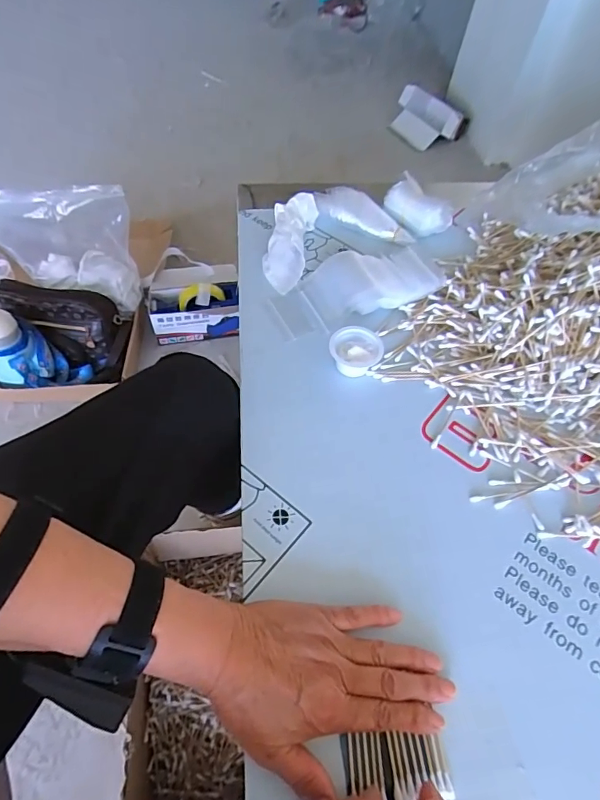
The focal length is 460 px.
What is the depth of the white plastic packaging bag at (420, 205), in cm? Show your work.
Edge pixels: (390, 188), (445, 230)
Real size ≈ 9.2 cm
Size in pixels = sqrt((445 - 390)^2 + (230 - 188)^2) = 69 px
Depth = focal length * real size / size in pixels = 460 * 9.2 / 69 = 61.3 cm
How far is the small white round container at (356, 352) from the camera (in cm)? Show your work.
Edge pixels: (329, 350), (384, 350)
Real size ≈ 5.8 cm
Size in pixels = 384 - 329 = 55 px
Depth = focal length * real size / size in pixels = 460 * 5.8 / 55 = 48.5 cm
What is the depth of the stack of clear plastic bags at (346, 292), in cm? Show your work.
Edge pixels: (278, 319), (433, 266)
Real size ≈ 18.9 cm
Size in pixels = sqrt((433 - 278)^2 + (319 - 266)^2) = 164 px
Depth = focal length * real size / size in pixels = 460 * 18.9 / 164 = 53.0 cm
